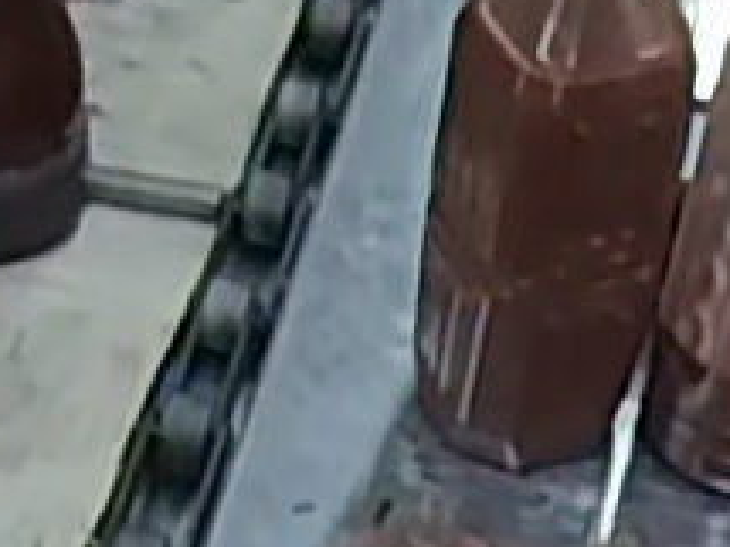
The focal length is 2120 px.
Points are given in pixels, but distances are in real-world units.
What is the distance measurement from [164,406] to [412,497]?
4.04 inches

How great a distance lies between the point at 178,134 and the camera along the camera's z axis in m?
0.80

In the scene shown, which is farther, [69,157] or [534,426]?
[69,157]

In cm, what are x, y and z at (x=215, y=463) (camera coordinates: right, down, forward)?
(-4.8, 6.1, 68.7)

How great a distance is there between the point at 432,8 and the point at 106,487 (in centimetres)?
25.1

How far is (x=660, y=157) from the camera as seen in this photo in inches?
22.60

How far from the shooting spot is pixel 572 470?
645mm

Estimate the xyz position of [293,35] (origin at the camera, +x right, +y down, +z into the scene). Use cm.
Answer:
(-2.8, -9.4, 84.2)

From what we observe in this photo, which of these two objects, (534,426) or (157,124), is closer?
(534,426)

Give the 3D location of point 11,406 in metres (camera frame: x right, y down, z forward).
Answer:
(-0.115, 0.043, 0.695)

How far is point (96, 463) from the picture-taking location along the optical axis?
68.6 centimetres

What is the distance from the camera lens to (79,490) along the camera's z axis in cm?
67.6

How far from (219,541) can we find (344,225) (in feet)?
0.49

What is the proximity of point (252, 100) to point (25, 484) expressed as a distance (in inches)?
7.61

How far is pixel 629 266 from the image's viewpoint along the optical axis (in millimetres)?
608

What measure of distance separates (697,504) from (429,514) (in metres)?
0.08

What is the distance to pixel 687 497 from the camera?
0.65 metres

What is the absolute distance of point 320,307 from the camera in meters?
0.69

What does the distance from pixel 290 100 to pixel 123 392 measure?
0.499 ft

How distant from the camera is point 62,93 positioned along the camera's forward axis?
2.373 feet
